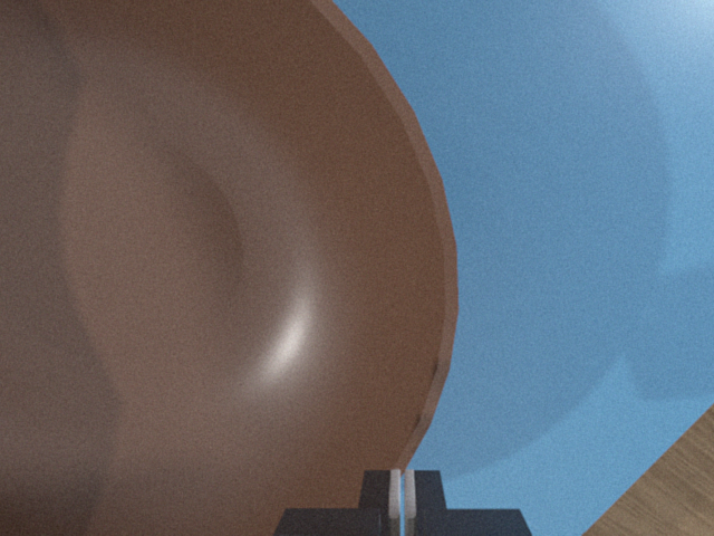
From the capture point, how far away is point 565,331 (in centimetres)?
19.7

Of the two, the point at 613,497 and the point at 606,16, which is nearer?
the point at 606,16

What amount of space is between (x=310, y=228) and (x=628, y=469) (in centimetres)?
15.2

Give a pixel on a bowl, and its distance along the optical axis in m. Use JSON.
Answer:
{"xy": [167, 267], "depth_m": 0.174}

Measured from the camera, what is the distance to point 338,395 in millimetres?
168

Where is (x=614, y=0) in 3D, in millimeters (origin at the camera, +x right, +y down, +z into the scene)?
(72, -75, 164)

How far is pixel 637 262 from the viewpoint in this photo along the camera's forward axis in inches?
7.53

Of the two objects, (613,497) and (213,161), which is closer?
(213,161)

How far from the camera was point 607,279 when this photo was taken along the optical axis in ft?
0.631

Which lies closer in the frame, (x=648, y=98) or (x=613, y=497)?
(x=648, y=98)

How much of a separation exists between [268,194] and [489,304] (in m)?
0.078

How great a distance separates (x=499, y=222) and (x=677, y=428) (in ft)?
0.356

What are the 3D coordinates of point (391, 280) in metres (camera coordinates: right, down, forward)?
(0.009, 0.003, 0.153)

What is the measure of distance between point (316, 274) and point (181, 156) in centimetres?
4.8

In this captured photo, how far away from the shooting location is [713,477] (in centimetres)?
121.4

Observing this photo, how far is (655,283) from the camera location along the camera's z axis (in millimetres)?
194

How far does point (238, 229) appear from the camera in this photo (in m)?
0.172

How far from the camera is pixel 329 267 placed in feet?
0.550
